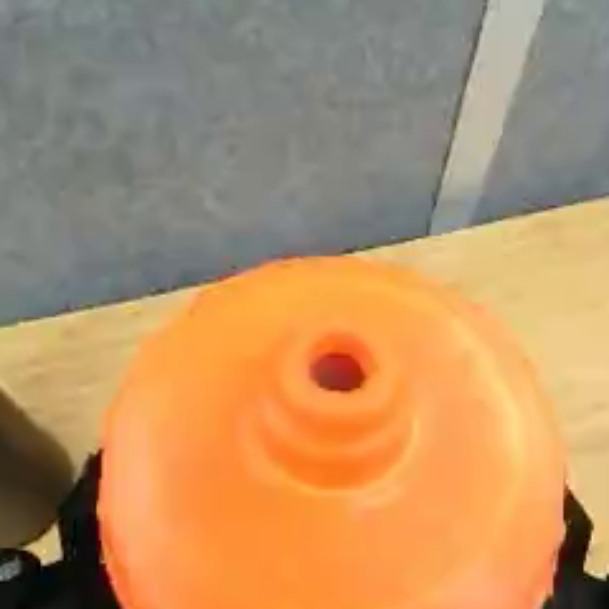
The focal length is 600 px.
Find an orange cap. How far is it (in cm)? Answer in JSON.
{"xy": [331, 506], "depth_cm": 7.3}
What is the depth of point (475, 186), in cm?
51.9
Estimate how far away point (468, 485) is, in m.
0.08
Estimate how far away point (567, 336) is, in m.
0.46
